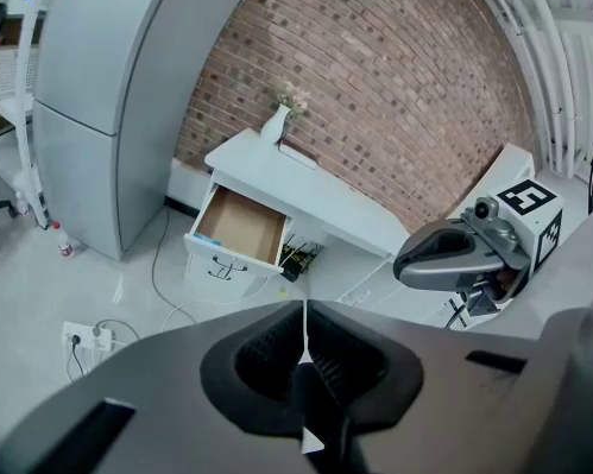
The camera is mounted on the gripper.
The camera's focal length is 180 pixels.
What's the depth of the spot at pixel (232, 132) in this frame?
37.8 inches
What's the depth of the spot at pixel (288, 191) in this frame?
24.6 inches
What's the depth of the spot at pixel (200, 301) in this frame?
37.2 inches
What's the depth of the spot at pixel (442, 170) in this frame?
46.7 inches
